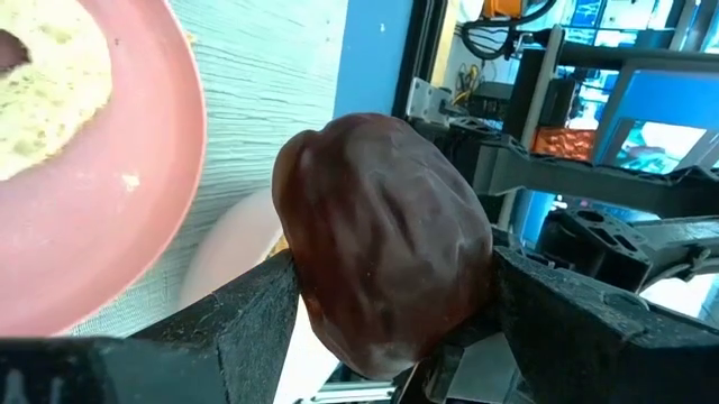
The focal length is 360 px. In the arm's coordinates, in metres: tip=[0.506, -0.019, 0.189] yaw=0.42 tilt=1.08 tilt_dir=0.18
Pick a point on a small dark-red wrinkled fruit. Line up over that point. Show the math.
Small dark-red wrinkled fruit: at (383, 218)
Where the gripper would land: (75, 154)
Gap right in the image ≈ -0.007 m (as if seen from straight overhead; perspective puts the point's pixel right of the landing spot)
Gap up in the image ≈ 0.023 m (as if seen from straight overhead; perspective puts the point's pixel below the landing spot)
Image right, in the arm's axes = (cos(yaw), sin(yaw)) = (cos(0.42), sin(0.42)) = (0.913, 0.408)
Image up, in the arm's axes = (-sin(yaw), cos(yaw)) = (-0.408, 0.913)
Move = gap right × image right + gap up × image up = -0.007 × (0.913, 0.408) + 0.023 × (-0.408, 0.913) = (-0.016, 0.018) m
New position = tip + move = (0.506, -0.019) + (-0.016, 0.018) = (0.490, -0.001) m
Length of the move = √((-0.016)² + 0.018²) = 0.024 m
Already lined up (within 0.02 m)? 0.024 ≥ 0.02, so no
